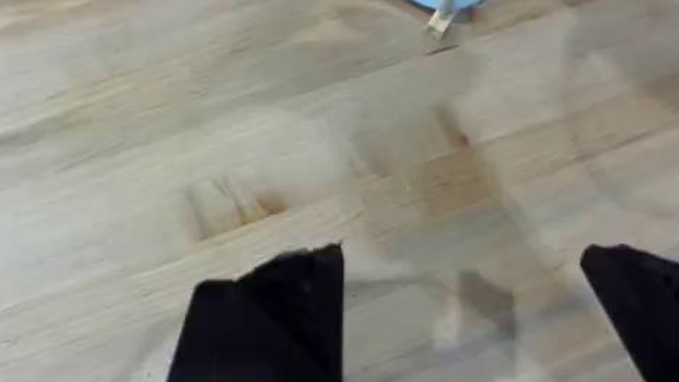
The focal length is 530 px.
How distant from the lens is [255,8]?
0.474 metres

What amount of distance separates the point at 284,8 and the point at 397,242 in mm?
228

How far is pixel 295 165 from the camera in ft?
1.448

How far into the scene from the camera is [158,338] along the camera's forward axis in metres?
0.401

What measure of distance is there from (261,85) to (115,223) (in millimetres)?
164

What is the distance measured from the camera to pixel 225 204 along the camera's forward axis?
43.0cm

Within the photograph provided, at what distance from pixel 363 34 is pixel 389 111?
0.244 ft

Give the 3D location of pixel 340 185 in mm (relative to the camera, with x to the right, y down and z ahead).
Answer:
(1, -4, 439)

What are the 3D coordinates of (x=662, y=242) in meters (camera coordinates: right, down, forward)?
(0.273, 0.044, 0.445)

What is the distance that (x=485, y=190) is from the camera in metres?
0.446

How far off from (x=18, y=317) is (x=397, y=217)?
30.2 centimetres

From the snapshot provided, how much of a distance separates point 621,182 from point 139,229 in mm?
404

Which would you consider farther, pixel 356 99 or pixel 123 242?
pixel 356 99

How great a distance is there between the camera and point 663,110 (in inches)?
18.68

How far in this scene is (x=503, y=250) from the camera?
1.425 feet

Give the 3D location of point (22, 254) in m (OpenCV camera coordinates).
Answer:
(-0.245, 0.049, 0.410)

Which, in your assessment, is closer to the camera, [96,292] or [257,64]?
[96,292]

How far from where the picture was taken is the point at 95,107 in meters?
0.443

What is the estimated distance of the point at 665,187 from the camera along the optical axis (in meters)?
0.457

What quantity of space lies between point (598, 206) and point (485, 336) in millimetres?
149

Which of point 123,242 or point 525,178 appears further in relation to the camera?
point 525,178
